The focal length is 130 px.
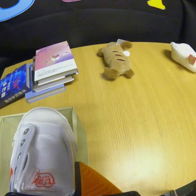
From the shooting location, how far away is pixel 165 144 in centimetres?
33.7

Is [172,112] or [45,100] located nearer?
[172,112]

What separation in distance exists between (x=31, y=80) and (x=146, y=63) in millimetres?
502

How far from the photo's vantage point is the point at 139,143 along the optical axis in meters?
0.350

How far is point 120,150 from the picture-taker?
13.51 inches

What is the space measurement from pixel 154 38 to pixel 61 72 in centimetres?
69.1

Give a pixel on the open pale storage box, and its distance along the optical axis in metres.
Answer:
(1, 151), 0.203 metres

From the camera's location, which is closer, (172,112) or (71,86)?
(172,112)

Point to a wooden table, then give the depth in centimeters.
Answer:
(150, 124), 38.1 centimeters

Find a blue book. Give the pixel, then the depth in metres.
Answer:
(8, 88), 0.438 metres

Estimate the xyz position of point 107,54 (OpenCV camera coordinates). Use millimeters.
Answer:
(46, -211, 507)

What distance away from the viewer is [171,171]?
0.280 m

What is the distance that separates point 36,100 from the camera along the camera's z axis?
0.460m

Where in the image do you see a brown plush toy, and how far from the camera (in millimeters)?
[115, 60], 468 millimeters

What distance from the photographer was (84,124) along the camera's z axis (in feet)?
1.308

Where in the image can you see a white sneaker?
[44, 151]

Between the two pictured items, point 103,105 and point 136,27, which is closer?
point 103,105

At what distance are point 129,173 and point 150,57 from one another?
56.9cm

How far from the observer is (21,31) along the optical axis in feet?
1.620

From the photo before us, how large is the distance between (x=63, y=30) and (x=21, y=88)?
16.83 inches

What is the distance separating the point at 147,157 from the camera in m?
0.323

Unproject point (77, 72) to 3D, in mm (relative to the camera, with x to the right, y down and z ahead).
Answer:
(-69, -104, 440)
